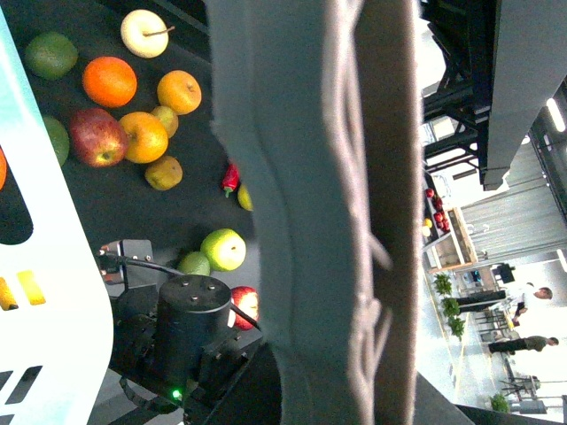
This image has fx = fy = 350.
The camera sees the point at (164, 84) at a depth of 0.654 meters.
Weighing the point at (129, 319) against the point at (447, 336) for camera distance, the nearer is the point at (447, 336).
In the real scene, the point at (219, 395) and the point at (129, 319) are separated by 0.101 meters, point to point.
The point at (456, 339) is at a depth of 0.075 meters.
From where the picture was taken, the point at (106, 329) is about 0.225 meters away.
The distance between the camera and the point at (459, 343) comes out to 0.074 meters.
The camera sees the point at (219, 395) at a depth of 0.252 meters.
